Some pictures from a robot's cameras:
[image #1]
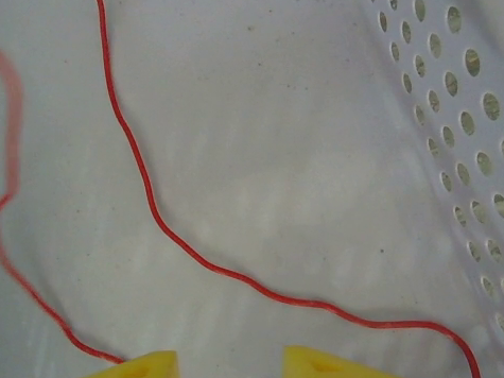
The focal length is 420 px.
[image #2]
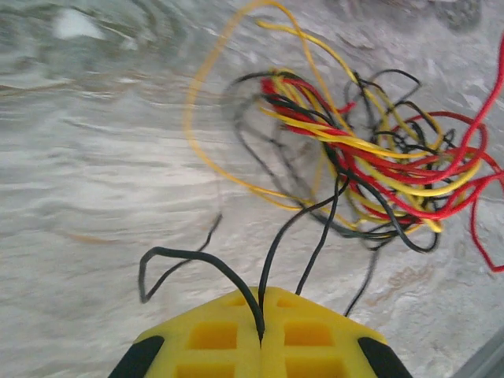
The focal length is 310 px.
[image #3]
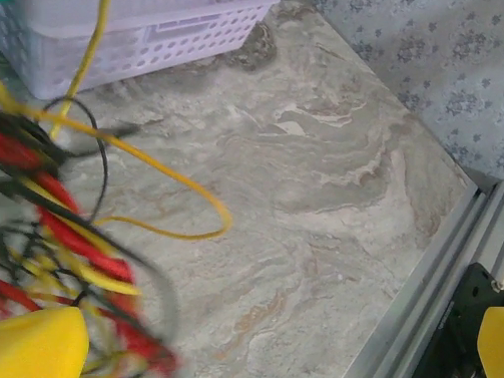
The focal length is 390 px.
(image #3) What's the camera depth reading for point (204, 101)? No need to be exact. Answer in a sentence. From the lens, point (204, 101) is about 16in away.
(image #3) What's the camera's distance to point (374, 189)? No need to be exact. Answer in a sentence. The camera is separated from point (374, 189) by 18in.
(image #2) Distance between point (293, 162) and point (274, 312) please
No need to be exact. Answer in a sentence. distance from point (293, 162) to point (274, 312) is roughly 6in
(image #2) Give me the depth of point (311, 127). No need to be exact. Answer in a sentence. The distance from the camera to point (311, 127) comes out to 6in.
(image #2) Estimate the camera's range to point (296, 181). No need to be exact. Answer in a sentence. The camera is separated from point (296, 181) by 8in.
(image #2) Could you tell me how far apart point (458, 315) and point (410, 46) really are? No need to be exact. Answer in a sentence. The straight-line distance between point (458, 315) and point (410, 46) is 10in.
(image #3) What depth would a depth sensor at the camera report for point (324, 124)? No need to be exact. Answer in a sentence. The range from the camera to point (324, 124) is 18in.
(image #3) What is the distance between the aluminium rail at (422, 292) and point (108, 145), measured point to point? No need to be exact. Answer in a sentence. The distance separating the aluminium rail at (422, 292) and point (108, 145) is roughly 13in.
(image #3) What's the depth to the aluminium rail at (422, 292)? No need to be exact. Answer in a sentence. The camera sees the aluminium rail at (422, 292) at a depth of 16in.
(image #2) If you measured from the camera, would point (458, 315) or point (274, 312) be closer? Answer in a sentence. Measured from the camera, the closer of point (458, 315) and point (274, 312) is point (274, 312).
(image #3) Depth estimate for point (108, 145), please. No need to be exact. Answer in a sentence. Relative to the camera, point (108, 145) sits at a depth of 13in.
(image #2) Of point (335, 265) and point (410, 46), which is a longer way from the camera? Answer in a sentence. Out of point (335, 265) and point (410, 46), the one further from the camera is point (410, 46).
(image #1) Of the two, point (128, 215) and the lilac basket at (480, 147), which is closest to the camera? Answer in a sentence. Comparing point (128, 215) and the lilac basket at (480, 147), the smaller distance from the camera belongs to the lilac basket at (480, 147).
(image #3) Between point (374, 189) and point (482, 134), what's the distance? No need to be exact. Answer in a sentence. Taking depth into account, point (374, 189) and point (482, 134) are 11in apart.
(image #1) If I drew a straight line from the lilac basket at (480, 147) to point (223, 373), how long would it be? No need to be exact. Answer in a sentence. The segment joining the lilac basket at (480, 147) and point (223, 373) has a length of 6in.
